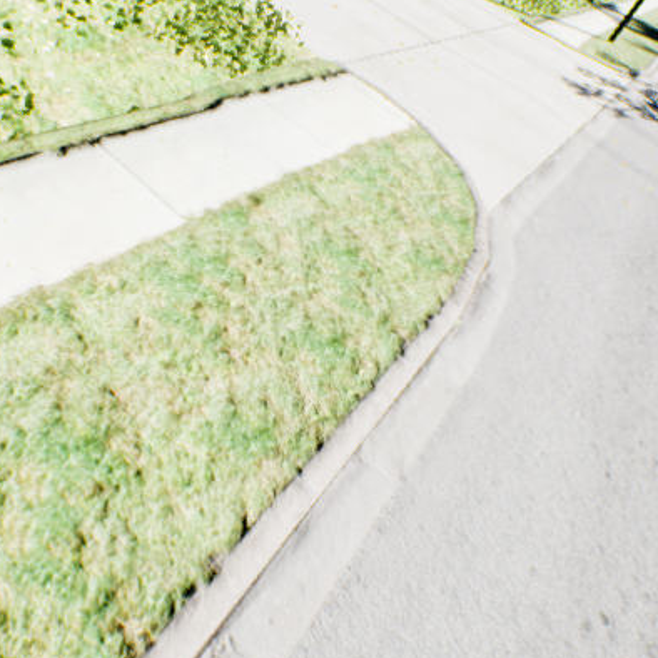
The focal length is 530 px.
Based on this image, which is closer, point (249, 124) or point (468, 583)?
point (468, 583)

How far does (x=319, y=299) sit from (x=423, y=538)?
180 cm

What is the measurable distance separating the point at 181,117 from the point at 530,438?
426 centimetres

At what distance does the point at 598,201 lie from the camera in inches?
311

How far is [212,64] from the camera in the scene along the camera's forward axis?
240 inches

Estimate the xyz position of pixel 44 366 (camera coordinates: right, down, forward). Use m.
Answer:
(-1.61, 0.20, 3.01)

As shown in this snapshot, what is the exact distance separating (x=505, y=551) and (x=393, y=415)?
108 centimetres

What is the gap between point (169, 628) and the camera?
2541 millimetres

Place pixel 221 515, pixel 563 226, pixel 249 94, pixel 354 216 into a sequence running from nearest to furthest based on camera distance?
1. pixel 221 515
2. pixel 354 216
3. pixel 249 94
4. pixel 563 226

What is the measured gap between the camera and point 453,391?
4323 mm

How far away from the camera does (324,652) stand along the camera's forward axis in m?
2.86

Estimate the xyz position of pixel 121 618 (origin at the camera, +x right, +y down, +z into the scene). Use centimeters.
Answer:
(-92, 126, 249)

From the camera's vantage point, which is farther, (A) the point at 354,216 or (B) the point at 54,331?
(A) the point at 354,216

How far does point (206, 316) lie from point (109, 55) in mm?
3691

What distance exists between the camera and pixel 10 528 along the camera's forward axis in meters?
2.51

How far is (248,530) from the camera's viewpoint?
2.93 metres

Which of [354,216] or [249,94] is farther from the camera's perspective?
[249,94]

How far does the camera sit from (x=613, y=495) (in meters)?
4.30

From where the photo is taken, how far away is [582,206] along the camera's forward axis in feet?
24.7

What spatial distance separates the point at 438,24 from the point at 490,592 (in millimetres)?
11348

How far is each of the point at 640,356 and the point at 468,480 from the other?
9.66 ft

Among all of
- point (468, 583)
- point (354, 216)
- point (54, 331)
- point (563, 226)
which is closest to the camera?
point (54, 331)

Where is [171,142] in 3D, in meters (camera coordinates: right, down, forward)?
(-1.46, -1.73, 4.72)
